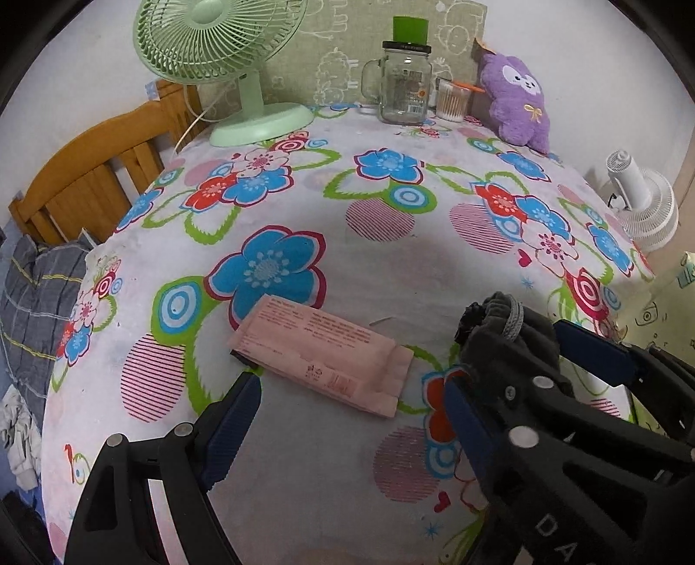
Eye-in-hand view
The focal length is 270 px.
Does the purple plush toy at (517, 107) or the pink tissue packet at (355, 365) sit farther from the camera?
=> The purple plush toy.
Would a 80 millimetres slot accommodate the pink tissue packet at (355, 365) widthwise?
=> Yes.
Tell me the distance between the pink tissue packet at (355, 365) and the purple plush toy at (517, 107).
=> 489 millimetres.
